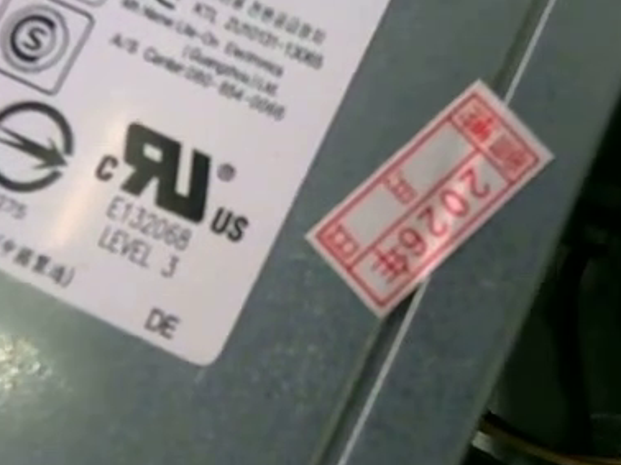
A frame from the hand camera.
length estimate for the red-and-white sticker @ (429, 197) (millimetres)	15
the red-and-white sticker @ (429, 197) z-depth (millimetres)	41
